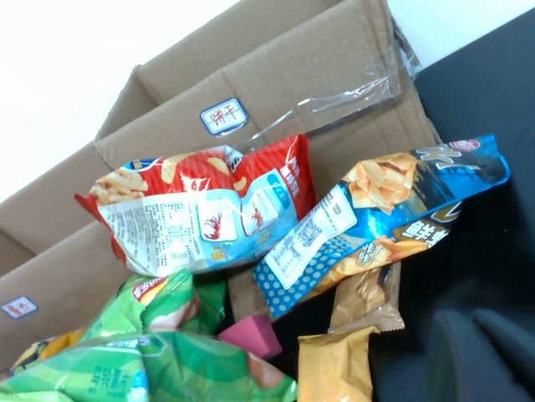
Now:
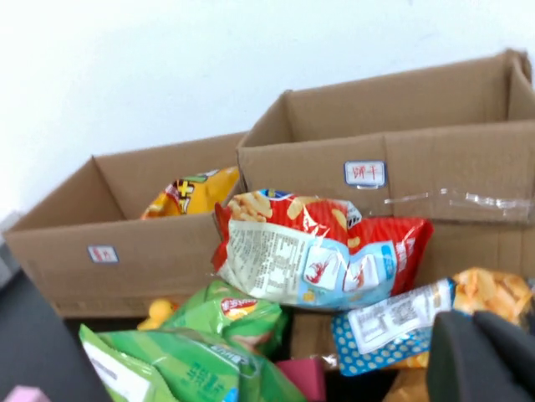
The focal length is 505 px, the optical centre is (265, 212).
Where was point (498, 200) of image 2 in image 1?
[357, 89]
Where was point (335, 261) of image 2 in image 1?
[227, 209]
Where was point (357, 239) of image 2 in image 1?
[243, 179]
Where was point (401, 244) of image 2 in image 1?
[285, 167]
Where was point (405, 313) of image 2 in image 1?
[310, 233]
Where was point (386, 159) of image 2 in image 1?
[236, 93]
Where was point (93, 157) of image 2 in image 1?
out of view
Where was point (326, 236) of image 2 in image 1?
[209, 188]
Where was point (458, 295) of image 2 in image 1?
[354, 193]
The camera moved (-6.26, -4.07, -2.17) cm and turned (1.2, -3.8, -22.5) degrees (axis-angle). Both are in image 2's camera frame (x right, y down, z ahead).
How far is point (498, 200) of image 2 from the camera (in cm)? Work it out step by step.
Match in image 1: (357, 89)
Lens distortion: small
With the camera's turn undone = (357, 89) rotated by (-1.2, 3.8, 22.5) degrees = (430, 149)
Shift in x = 430 - 498 = -68 px
Pixels from centre = 430 - 265 = 165 px
Depth = (focal length * move right - pixels from centre * move ahead) / shift = (505 * (-6.26) - 165 * (-2.17)) / (-68) = (-3161.3 - (-358.05)) / (-68) = -2803.25 / (-68) = 41.2 cm
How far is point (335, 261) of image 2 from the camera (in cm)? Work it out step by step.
Match in image 1: (227, 209)
Lens distortion: small
With the camera's turn undone = (227, 209) rotated by (-1.2, 3.8, 22.5) degrees = (262, 212)
Shift in x = 262 - 335 = -73 px
Pixels from centre = 262 - 265 = -3 px
Depth = (focal length * move right - pixels from centre * move ahead) / shift = (505 * (-6.26) - (-3) * (-2.17)) / (-73) = (-3161.3 - 6.51) / (-73) = -3167.81 / (-73) = 43.4 cm
